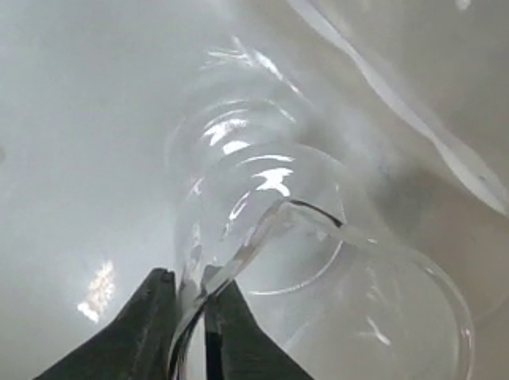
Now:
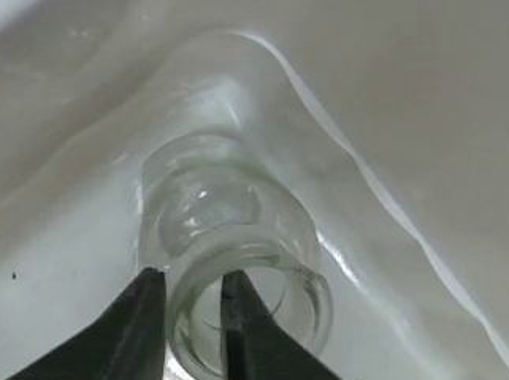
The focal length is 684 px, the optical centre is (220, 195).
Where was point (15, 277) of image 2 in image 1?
out of view
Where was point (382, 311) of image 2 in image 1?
out of view
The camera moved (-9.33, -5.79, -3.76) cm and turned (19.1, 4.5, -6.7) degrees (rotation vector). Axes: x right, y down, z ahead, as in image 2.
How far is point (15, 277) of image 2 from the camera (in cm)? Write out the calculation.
In image 1: out of view, so can't triangulate
Depth by eye ≈ 21.0 cm
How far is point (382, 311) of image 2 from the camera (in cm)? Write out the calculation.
In image 1: out of view, so can't triangulate
Depth by eye ≈ 22.9 cm
